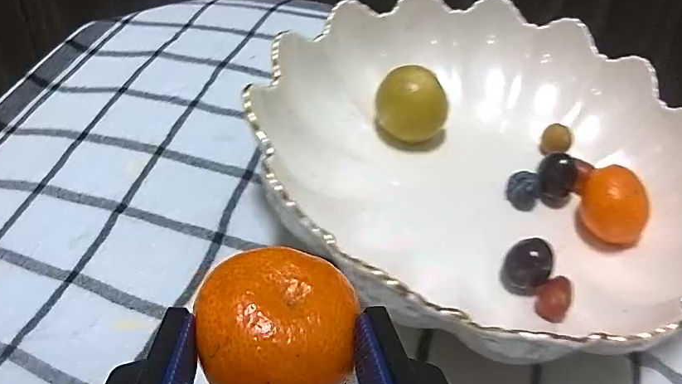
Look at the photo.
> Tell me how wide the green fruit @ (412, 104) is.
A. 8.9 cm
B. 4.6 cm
B
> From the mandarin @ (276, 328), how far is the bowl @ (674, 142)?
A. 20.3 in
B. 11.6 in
B
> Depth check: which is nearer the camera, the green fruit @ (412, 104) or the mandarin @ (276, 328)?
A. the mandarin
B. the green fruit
A
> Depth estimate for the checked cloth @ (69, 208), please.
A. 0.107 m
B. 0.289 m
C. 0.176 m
B
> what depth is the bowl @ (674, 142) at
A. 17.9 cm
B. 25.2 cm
B
